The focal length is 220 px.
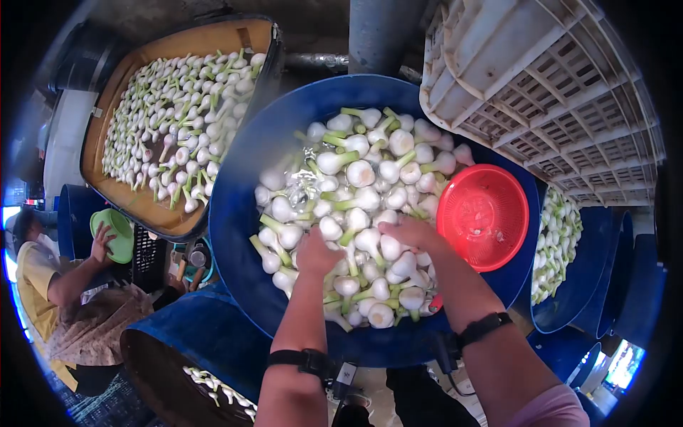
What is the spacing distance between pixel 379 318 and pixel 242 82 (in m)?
0.790

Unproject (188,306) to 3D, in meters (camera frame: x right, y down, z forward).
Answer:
(-0.353, 0.213, 0.395)

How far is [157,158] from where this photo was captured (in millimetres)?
588

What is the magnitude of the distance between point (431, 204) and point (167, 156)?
85.6cm

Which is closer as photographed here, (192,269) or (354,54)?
(354,54)

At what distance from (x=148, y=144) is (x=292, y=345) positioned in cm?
90.2

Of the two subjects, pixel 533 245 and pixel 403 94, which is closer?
pixel 533 245

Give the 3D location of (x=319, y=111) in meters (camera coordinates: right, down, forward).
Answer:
(-0.042, -0.240, 0.462)

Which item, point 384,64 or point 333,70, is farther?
point 333,70

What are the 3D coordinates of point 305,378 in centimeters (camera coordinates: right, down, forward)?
(-4.0, 20.0, 21.2)

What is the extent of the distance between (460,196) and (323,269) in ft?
1.121

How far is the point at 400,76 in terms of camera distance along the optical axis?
0.603 m

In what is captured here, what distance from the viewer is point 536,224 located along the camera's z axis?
0.315 metres

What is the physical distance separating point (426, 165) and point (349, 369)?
422mm

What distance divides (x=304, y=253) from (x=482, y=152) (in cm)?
45.4

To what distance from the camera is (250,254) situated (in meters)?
0.478

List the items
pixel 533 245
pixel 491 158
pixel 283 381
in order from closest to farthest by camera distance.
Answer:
pixel 283 381 → pixel 533 245 → pixel 491 158

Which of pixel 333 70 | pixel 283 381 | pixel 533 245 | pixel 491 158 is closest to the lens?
pixel 283 381

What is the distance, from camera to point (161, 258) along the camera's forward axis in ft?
2.660

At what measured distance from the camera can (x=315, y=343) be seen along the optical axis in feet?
0.852

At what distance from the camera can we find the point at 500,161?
1.223 feet

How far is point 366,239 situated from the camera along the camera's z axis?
0.450m

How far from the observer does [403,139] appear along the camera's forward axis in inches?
17.29
